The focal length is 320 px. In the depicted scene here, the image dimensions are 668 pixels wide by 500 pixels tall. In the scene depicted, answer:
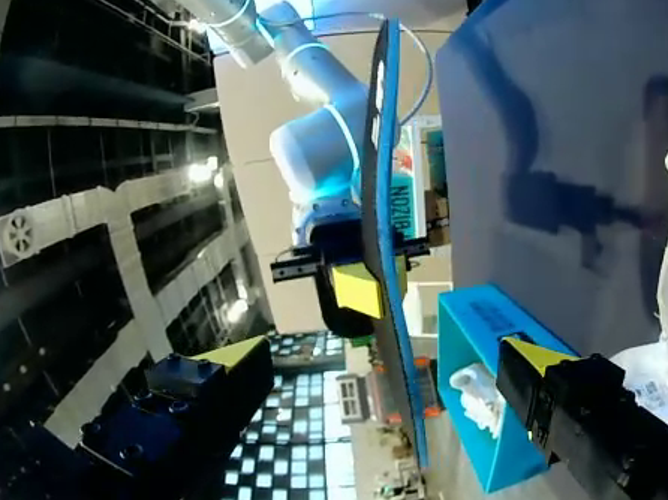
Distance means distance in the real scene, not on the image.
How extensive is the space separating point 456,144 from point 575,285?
55.8cm

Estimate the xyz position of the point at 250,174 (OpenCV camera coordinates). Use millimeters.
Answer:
(-606, -525, 2173)

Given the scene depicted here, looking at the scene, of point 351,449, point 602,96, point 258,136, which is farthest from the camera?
point 351,449

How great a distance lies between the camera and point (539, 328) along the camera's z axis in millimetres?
458

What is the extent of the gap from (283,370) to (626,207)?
8792 millimetres

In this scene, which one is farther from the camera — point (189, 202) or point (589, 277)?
point (189, 202)

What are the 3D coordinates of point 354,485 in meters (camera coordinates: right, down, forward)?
(0.180, 5.081, 5.429)

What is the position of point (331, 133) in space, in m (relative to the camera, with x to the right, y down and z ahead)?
(-0.006, -0.147, 0.387)

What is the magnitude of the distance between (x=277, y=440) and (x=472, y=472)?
16.163 feet

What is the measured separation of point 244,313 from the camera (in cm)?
896.4

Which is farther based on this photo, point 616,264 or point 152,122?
point 152,122

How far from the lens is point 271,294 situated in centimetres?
262.8

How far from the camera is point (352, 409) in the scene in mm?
3301

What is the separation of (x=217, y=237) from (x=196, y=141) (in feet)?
8.49

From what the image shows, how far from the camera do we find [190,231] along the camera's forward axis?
23.914 feet

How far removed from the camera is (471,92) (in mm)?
625

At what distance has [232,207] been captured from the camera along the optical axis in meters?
8.08

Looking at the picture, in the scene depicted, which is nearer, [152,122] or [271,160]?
[271,160]

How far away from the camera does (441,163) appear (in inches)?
66.40

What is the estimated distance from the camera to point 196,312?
24.129 ft

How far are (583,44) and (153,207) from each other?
711.0 cm

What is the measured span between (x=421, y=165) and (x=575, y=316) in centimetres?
145.4

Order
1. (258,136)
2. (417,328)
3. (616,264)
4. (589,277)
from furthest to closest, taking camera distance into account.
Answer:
(417,328)
(258,136)
(589,277)
(616,264)
